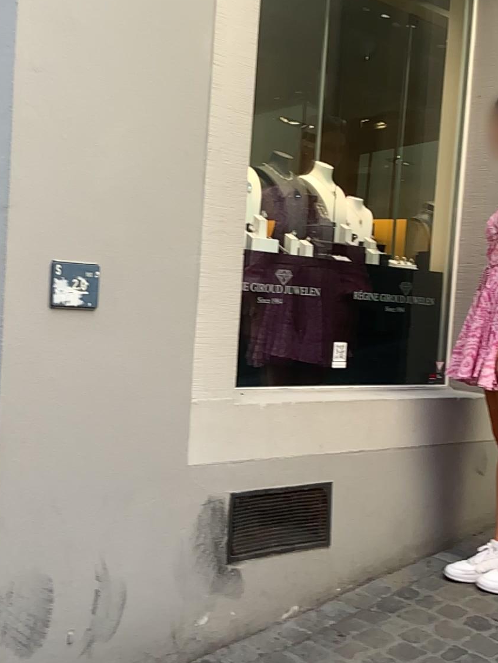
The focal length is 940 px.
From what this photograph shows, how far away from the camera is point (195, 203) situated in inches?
106

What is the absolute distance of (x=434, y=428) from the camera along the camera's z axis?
3.53 metres

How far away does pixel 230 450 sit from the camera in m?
2.83

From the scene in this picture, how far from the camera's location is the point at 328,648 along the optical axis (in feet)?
9.29

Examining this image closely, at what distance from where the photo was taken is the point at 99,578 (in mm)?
2518

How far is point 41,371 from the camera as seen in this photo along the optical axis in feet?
7.73

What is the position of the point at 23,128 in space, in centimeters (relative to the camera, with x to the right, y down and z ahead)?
(-55, -49, 228)

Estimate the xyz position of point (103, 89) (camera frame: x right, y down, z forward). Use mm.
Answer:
(-377, -627, 2437)

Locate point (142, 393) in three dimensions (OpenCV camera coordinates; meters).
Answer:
(-0.29, 0.17, 2.59)

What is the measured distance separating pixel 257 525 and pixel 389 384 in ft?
2.74

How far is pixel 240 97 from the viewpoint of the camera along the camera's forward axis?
2753 millimetres

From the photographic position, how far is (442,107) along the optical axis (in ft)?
13.3

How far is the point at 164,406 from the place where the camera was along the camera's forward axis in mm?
2645

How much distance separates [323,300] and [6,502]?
63.7 inches

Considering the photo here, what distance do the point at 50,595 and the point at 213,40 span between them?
1.59m

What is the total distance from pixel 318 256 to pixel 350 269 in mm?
130
